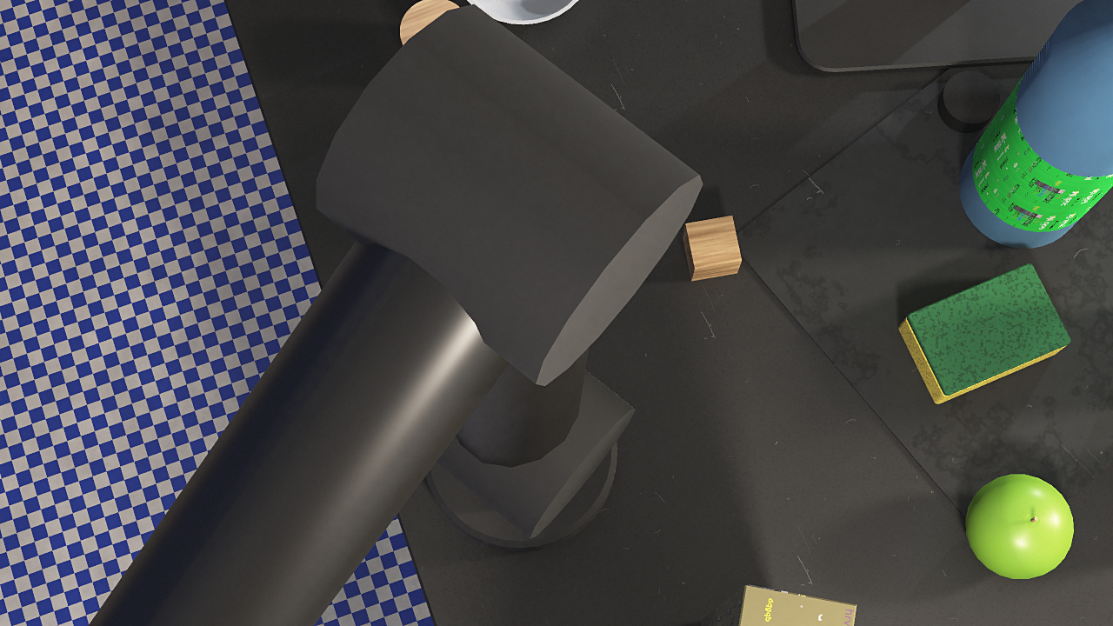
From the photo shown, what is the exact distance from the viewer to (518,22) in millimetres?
1176

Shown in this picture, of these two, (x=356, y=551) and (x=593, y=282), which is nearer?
(x=593, y=282)

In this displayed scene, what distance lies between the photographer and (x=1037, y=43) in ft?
3.88

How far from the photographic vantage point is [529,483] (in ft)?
3.04

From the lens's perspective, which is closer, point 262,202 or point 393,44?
point 393,44

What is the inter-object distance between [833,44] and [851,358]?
0.757 ft

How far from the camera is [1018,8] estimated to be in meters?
1.19

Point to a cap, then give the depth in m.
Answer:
[968, 102], 1.161 m

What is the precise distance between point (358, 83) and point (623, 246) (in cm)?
66.8

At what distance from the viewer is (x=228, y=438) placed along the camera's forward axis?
63.9cm

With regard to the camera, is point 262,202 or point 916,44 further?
point 262,202

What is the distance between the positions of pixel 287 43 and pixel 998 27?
0.52 meters

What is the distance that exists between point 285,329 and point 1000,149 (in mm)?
1066

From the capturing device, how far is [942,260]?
115.3 centimetres

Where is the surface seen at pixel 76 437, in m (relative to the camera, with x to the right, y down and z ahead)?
(-0.556, 0.145, 1.896)

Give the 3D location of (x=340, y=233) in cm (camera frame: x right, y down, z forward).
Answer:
(-15.4, -5.7, 116.6)

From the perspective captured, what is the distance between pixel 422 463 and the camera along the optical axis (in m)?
0.63

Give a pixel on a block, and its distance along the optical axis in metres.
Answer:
(711, 248), 1.125 metres

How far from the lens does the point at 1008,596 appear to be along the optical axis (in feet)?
3.60
